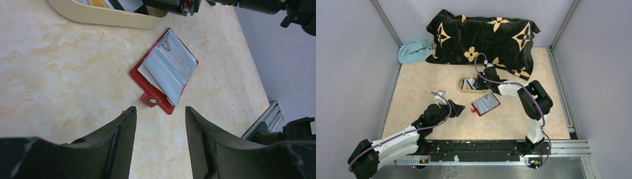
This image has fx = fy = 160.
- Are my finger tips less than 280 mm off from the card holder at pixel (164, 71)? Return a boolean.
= true
